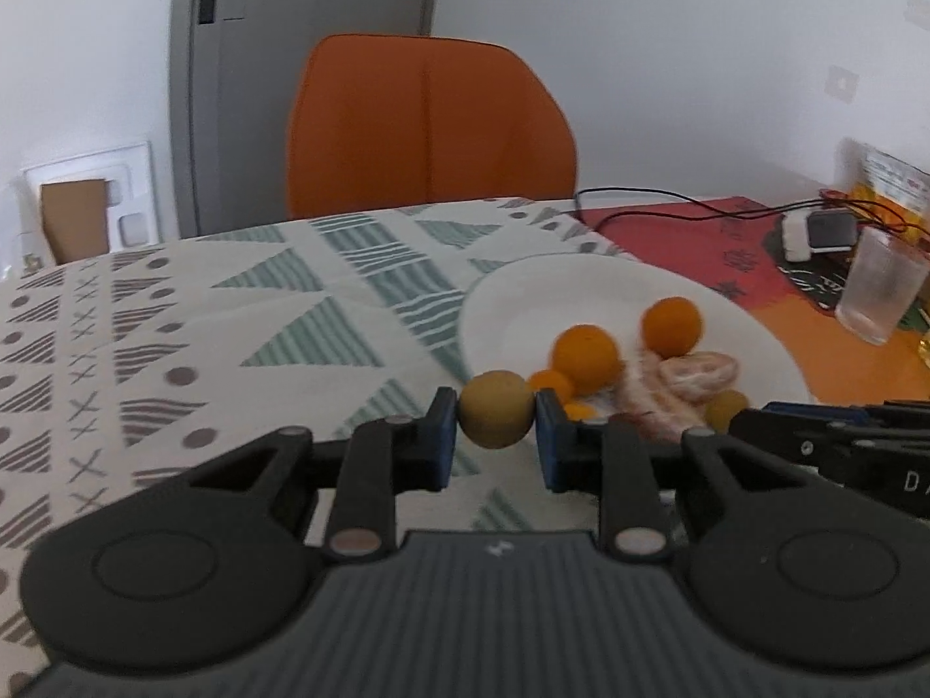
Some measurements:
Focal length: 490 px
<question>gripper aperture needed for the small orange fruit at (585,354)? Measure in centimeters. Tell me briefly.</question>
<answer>It's about 3.8 cm across.</answer>
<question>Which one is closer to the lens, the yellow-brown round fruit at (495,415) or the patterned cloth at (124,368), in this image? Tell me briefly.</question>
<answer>The yellow-brown round fruit is in front.</answer>
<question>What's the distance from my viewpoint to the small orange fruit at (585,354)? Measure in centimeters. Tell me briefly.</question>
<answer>Roughly 24.6 cm.</answer>
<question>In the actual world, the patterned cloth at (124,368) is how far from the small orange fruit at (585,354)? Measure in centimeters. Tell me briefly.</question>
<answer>Looks like 25.6 cm.</answer>
